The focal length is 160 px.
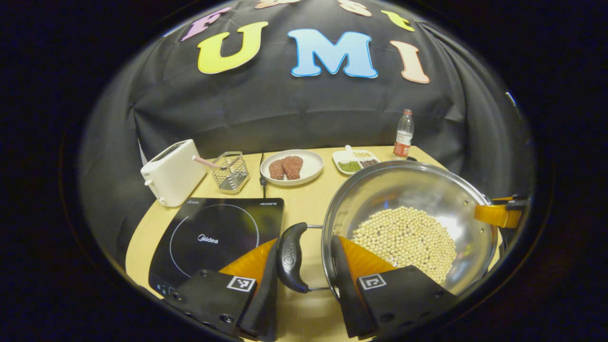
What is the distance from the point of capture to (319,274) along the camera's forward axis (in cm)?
20.8

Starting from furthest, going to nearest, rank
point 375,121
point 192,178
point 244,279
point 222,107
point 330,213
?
point 375,121, point 222,107, point 192,178, point 330,213, point 244,279

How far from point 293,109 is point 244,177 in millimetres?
358

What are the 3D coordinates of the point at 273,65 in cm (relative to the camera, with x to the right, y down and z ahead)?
(-12.2, -48.4, 45.0)

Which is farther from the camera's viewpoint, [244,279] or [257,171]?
[257,171]

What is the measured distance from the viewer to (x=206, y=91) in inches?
18.54

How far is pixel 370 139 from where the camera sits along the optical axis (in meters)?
0.659

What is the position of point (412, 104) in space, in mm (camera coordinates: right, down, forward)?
(524, -378, 532)

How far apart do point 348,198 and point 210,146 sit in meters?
0.700

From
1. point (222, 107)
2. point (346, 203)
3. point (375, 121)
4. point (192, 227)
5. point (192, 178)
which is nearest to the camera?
point (346, 203)

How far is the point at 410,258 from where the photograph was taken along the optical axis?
148mm

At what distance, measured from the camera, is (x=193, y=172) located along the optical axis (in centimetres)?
46.6

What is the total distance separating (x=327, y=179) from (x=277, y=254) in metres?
0.382

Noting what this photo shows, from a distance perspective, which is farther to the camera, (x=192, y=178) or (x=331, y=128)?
(x=331, y=128)

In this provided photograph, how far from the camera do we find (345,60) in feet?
1.468

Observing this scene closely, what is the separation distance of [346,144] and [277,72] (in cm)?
46.9

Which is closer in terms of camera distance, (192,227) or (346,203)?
(346,203)

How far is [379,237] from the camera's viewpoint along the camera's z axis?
0.190 meters

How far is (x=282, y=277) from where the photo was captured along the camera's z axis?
0.085 m

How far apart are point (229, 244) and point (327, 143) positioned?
23.13 inches

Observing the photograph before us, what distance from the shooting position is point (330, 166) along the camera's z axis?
1.770 feet

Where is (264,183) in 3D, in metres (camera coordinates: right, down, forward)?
(-0.117, 0.034, 0.435)

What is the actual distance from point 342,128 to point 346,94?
17.0 centimetres
